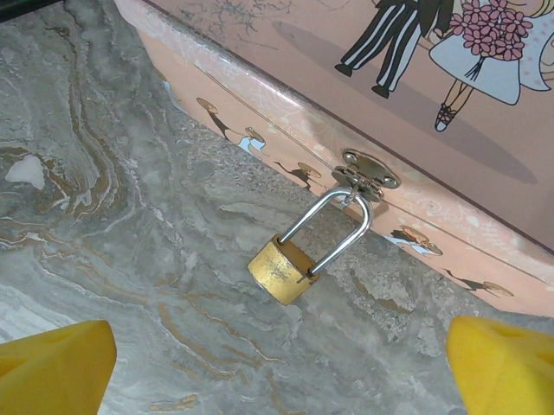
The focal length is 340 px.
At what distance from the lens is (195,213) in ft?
0.619

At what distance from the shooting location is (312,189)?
18.9 centimetres

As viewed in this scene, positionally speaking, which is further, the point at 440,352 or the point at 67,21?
the point at 67,21

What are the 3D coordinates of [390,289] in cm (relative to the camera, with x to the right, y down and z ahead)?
(6.3, 4.5, 18.7)

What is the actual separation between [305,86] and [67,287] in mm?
158

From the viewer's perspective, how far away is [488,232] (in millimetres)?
114

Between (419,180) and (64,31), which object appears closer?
(419,180)

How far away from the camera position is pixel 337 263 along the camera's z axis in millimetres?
188

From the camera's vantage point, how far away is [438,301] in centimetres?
18.7

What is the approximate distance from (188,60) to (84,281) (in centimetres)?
12.7

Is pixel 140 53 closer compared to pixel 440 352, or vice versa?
pixel 440 352

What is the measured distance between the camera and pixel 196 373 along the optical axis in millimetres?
172

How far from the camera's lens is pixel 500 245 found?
11.7cm

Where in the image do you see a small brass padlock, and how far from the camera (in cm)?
(281, 270), 16.4 cm

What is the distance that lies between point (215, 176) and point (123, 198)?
0.172 feet

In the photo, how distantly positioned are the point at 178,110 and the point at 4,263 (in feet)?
0.408

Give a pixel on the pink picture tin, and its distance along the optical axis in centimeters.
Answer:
(363, 95), 11.5 centimeters

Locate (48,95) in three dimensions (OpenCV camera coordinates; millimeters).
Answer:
(-135, -66, 197)

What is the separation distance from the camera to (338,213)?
0.637ft
